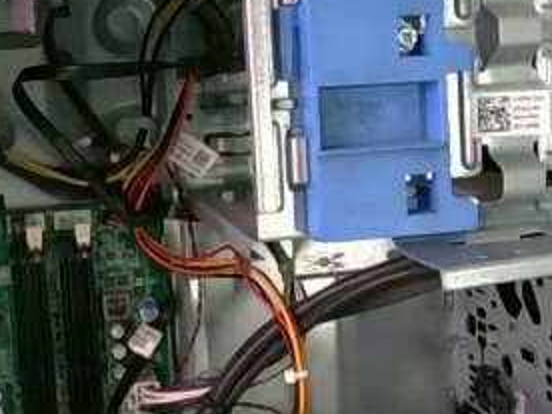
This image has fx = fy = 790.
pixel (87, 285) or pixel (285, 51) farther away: Pixel (87, 285).
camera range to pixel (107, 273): 35 centimetres.
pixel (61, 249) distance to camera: 34 centimetres.
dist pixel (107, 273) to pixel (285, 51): 18 centimetres.
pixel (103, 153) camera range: 35 centimetres.
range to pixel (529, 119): 24 centimetres.
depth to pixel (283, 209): 22 centimetres.
